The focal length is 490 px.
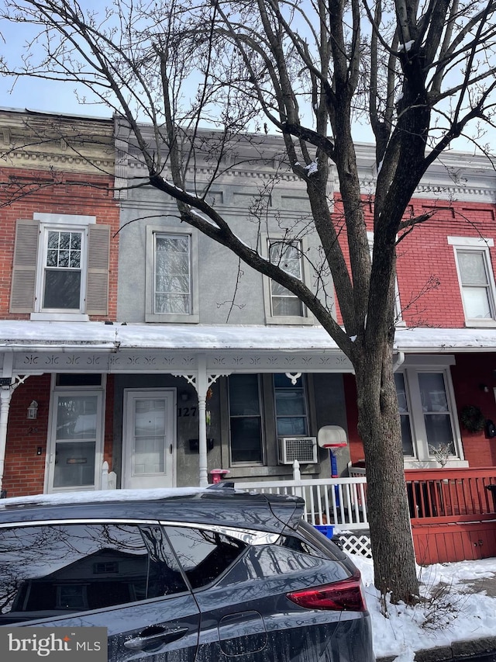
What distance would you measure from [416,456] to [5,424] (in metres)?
7.56

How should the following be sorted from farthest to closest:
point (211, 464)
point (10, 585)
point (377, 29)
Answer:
point (211, 464), point (377, 29), point (10, 585)

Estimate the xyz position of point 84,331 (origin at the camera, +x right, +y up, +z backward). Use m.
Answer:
(-2.56, -0.01, -7.62)

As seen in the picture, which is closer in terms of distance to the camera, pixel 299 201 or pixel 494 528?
pixel 494 528

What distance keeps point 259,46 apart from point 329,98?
178 centimetres

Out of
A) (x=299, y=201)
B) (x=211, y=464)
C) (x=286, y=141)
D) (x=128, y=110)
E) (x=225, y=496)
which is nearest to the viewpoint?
(x=225, y=496)

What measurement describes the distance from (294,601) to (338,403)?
7569mm

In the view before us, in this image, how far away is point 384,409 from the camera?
16.9ft

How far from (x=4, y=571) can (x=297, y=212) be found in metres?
9.37

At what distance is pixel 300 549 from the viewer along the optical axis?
246 cm

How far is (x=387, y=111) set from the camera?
6.47 meters

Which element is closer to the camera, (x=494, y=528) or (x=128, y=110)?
(x=128, y=110)

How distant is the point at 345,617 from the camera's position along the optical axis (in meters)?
2.35

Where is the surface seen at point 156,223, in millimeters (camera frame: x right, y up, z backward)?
(-1843, 2181, -9875)

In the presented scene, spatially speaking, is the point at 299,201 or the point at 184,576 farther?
the point at 299,201

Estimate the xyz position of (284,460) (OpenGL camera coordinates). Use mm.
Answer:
(663, -2382, -8977)

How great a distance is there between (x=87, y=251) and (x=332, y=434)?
19.0 feet

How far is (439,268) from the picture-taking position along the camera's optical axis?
11.0m

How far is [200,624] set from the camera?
2096 millimetres

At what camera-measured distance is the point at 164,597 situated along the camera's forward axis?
84.4 inches

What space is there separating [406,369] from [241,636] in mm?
8815

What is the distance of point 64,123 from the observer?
30.7 feet

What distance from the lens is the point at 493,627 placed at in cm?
461
